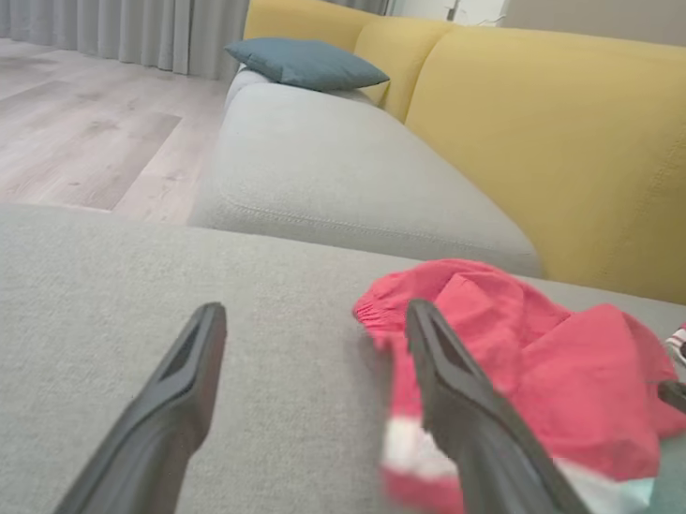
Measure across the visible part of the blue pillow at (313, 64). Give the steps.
Real size: about 65.4 cm
Edge pixels: (225, 48), (388, 78)
Apparent size = sqrt((388 - 225)^2 + (78 - 48)^2) = 166 px
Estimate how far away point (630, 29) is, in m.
1.094
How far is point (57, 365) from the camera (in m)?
0.260
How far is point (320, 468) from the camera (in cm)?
23.6
